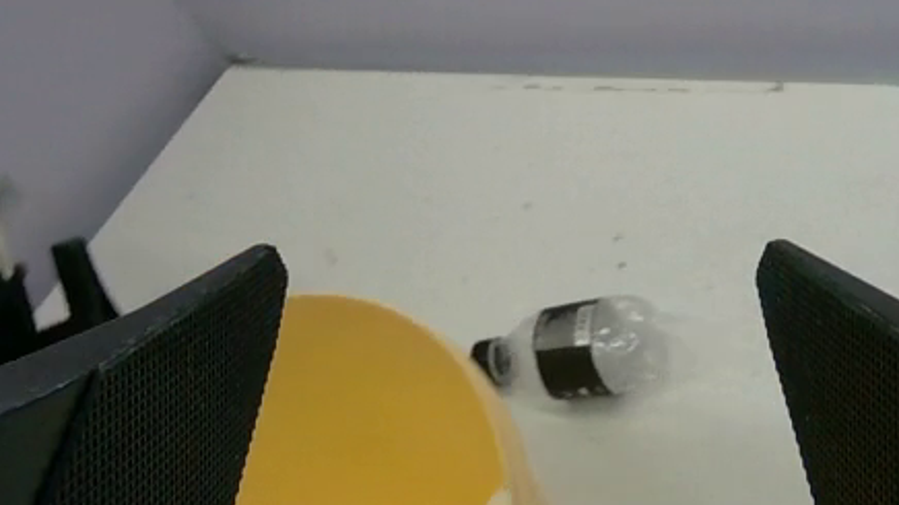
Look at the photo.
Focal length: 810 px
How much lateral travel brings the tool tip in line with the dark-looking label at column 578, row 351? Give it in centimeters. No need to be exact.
3 cm right.
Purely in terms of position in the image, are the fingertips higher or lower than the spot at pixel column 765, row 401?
Higher.
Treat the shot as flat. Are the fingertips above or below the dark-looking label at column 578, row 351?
Above.
